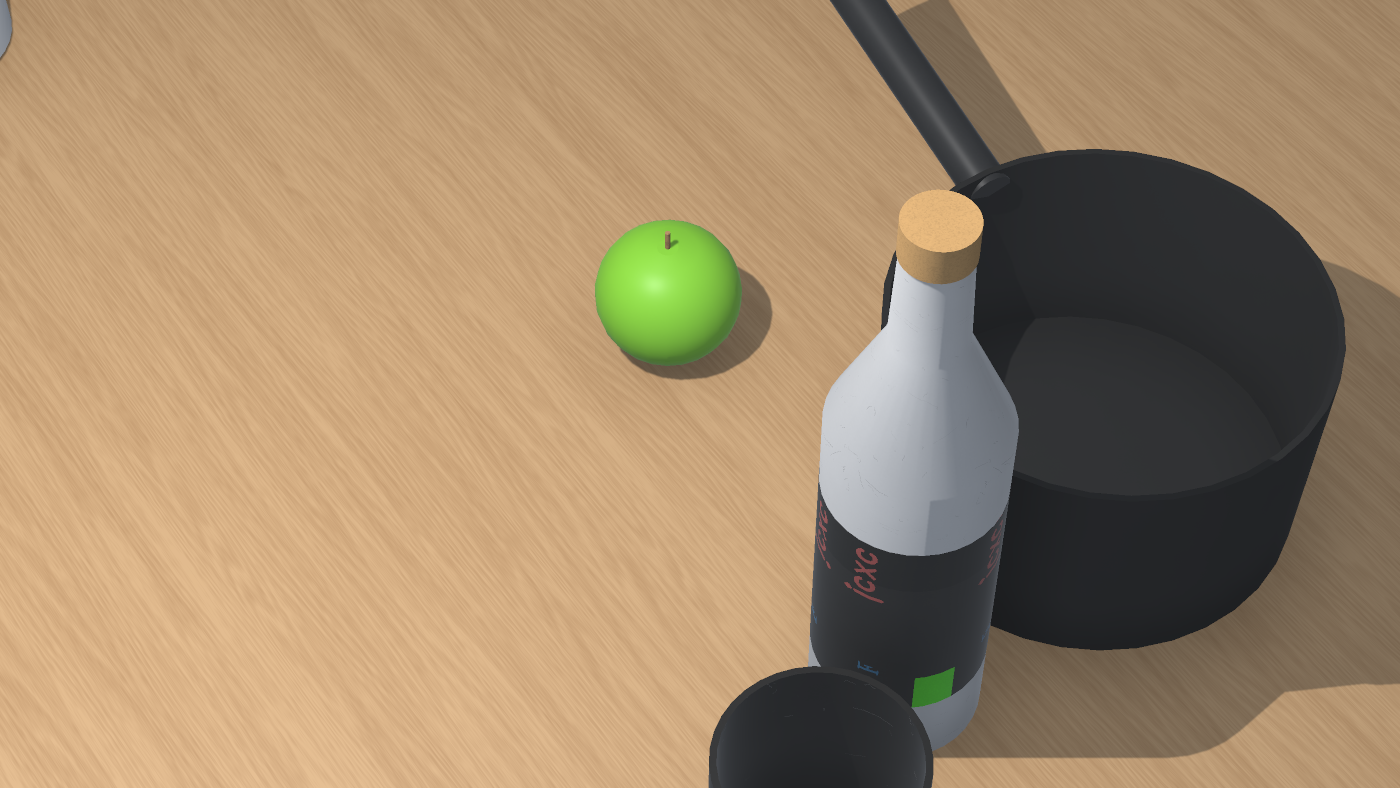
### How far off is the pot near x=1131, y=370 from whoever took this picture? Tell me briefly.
The depth is 51.4 inches.

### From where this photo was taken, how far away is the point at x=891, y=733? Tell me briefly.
Approximately 43.6 inches.

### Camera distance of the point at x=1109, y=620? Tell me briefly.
46.9 inches from the camera.

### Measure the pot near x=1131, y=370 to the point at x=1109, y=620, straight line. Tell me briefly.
I get 6.4 inches.

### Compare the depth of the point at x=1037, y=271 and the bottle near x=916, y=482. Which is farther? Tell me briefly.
The point at x=1037, y=271 is farther.

